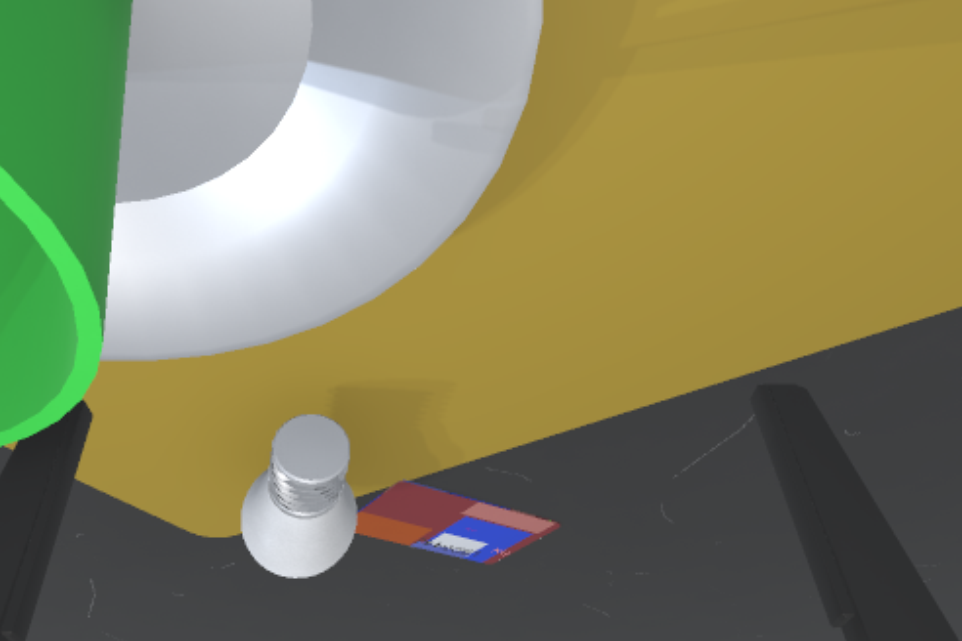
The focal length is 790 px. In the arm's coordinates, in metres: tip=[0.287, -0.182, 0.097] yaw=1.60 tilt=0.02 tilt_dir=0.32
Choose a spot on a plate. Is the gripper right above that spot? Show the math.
Plate: at (307, 55)
Where the gripper would land: (412, 152)
Error right in the picture ~ -0.021 m
Error up in the picture ~ 0.018 m
Picture right, in the arm's axes = (cos(yaw), sin(yaw)) = (cos(1.60), sin(1.60)) = (-0.029, 1.000)
Picture up, in the arm's axes = (-sin(yaw), cos(yaw)) = (-1.000, -0.029)
Move = error right * picture right + error up * picture up = -0.021 * (-0.029, 1.000) + 0.018 * (-1.000, -0.029) = (-0.017, -0.022) m
Goal = tip + move = (0.287, -0.182) + (-0.017, -0.022) = (0.270, -0.204) m
Length of the move = sqrt((-0.017)**2 + (-0.022)**2) = 0.028 m
Lined up (within 0.02 m)? 0.028 >= 0.02, so no
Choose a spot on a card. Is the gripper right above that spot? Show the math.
Card: at (448, 522)
Where the gripper would land: (412, 152)
Error right in the picture ~ 0.011 m
Error up in the picture ~ -0.224 m
Picture right, in the arm's axes = (cos(yaw), sin(yaw)) = (cos(1.60), sin(1.60)) = (-0.029, 1.000)
Picture up, in the arm's axes = (-sin(yaw), cos(yaw)) = (-1.000, -0.029)
Move = error right * picture right + error up * picture up = 0.011 * (-0.029, 1.000) + (-0.224) * (-1.000, -0.029) = (0.224, 0.017) m
Goal = tip + move = (0.287, -0.182) + (0.224, 0.017) = (0.511, -0.165) m
Length of the move = sqrt(0.224**2 + 0.017**2) = 0.225 m
Lined up (within 0.02 m)? 0.225 >= 0.02, so no
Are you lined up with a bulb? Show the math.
Bulb: at (302, 501)
Where the gripper would land: (412, 152)
Error right in the picture ~ -0.039 m
Error up in the picture ~ -0.129 m
Picture right, in the arm's axes = (cos(yaw), sin(yaw)) = (cos(1.60), sin(1.60)) = (-0.029, 1.000)
Picture up, in the arm's axes = (-sin(yaw), cos(yaw)) = (-1.000, -0.029)
Move = error right * picture right + error up * picture up = -0.039 * (-0.029, 1.000) + (-0.129) * (-1.000, -0.029) = (0.130, -0.035) m
Goal = tip + move = (0.287, -0.182) + (0.130, -0.035) = (0.417, -0.217) m
Length of the move = sqrt(0.130**2 + (-0.035)**2) = 0.135 m
Lined up (within 0.02 m)? 0.135 >= 0.02, so no
